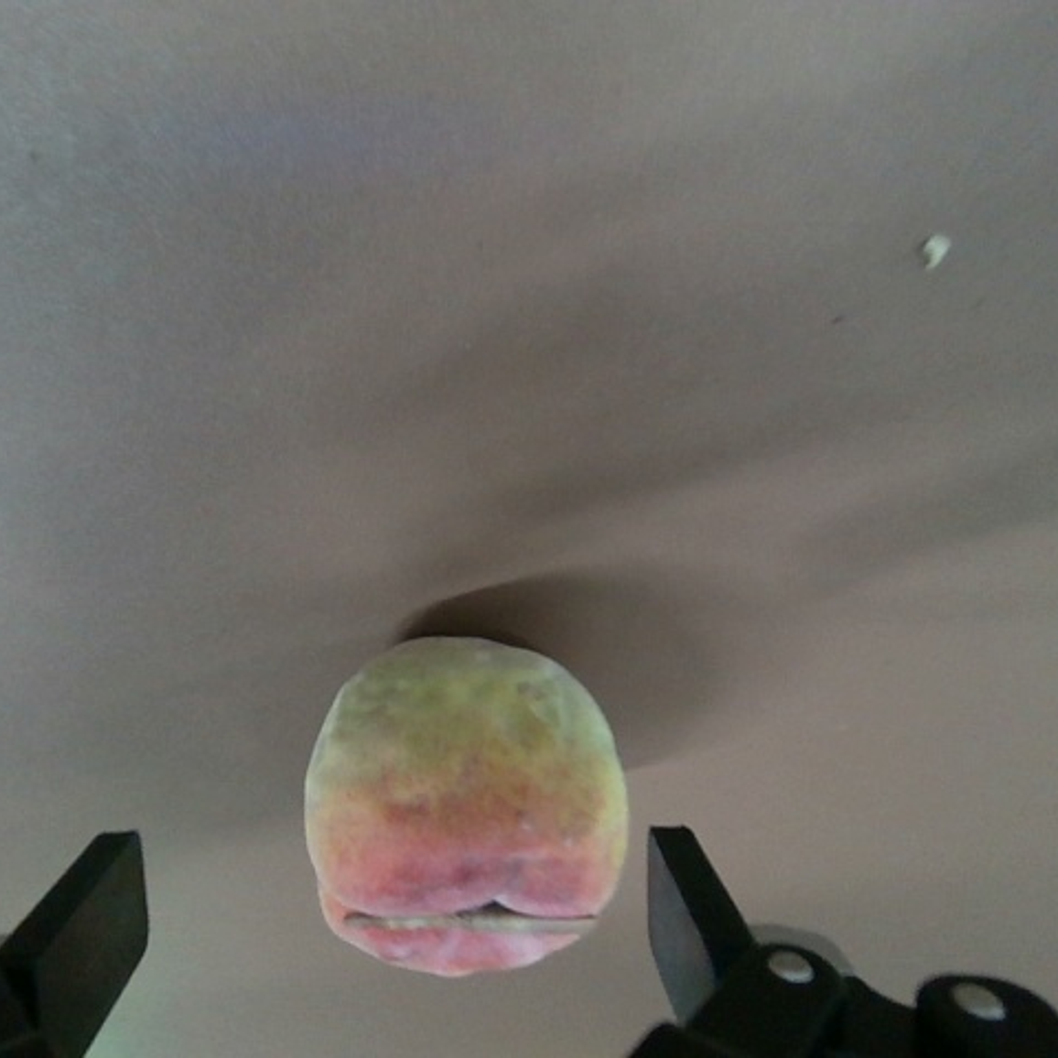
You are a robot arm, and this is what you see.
Operator: would the peach be more than 0.034 m across
A: Yes
B: No
Robot: A
Operator: What's the camera depth reading for the peach?
A: 0.101 m
B: 0.180 m
C: 0.320 m
Robot: B
